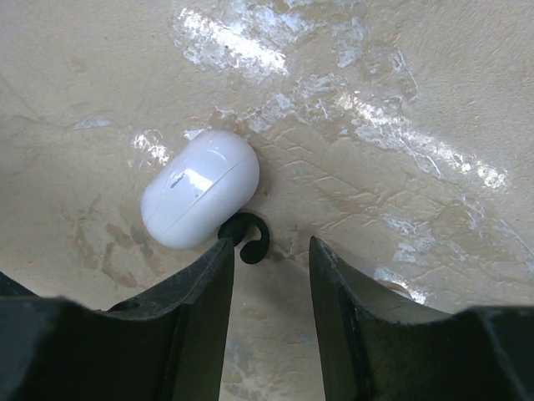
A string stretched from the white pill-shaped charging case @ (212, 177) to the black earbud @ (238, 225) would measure one inch.
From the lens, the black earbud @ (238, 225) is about six inches away.
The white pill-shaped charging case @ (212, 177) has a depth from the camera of six inches.
